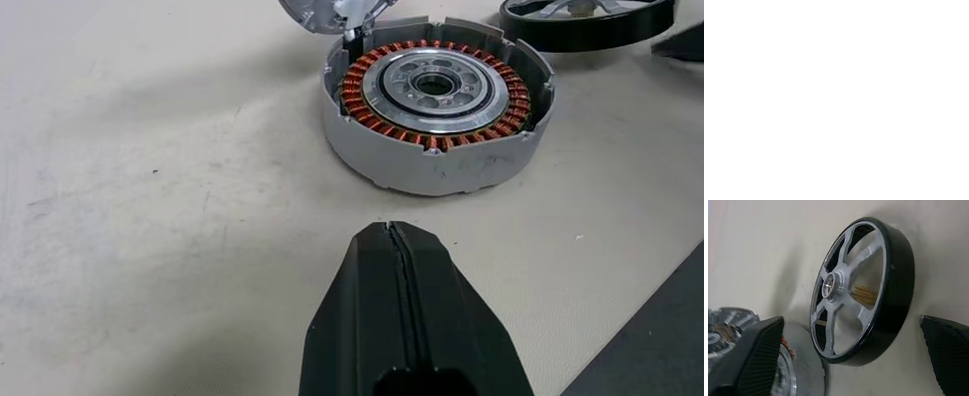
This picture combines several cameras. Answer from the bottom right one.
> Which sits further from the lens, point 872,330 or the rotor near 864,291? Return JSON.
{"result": "rotor near 864,291"}
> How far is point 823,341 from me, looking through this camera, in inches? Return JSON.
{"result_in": 5.1}
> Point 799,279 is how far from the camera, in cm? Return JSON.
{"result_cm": 21.0}
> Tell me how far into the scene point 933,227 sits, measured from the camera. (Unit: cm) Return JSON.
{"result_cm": 10.6}
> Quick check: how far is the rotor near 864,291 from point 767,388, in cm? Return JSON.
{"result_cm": 7.2}
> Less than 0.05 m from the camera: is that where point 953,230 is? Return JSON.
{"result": false}
